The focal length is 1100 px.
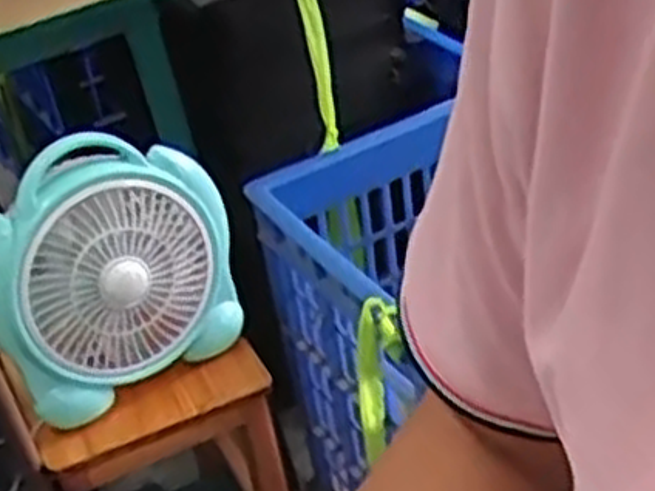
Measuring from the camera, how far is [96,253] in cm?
95.7

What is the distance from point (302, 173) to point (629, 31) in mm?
962

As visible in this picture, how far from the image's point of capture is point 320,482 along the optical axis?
56.42 inches

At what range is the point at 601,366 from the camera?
27.8 cm

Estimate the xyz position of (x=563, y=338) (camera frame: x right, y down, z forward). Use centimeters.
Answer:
(6.3, 2.5, 29.4)

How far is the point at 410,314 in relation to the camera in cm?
43.1

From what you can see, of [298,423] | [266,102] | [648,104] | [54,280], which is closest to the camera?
[648,104]

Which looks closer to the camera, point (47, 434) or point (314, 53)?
point (47, 434)

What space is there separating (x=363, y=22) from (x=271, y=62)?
155 mm

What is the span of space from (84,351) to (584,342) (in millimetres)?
753

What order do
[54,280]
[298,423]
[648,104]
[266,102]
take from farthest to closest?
[298,423] → [266,102] → [54,280] → [648,104]

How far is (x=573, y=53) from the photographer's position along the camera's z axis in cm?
26.9

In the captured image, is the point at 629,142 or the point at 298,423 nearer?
the point at 629,142

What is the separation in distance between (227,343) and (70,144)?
10.15 inches

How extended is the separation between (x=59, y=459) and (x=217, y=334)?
18.8cm

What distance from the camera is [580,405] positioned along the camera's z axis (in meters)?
0.289

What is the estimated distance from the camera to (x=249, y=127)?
125.8 cm

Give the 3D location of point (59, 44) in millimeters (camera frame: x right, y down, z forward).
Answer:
(-257, -193, 1051)

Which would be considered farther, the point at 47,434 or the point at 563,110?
the point at 47,434

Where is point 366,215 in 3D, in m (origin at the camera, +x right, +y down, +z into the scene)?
(0.046, -0.035, 1.283)

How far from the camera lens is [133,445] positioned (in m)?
1.003

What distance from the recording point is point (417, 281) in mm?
424

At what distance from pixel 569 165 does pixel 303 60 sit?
41.62 inches
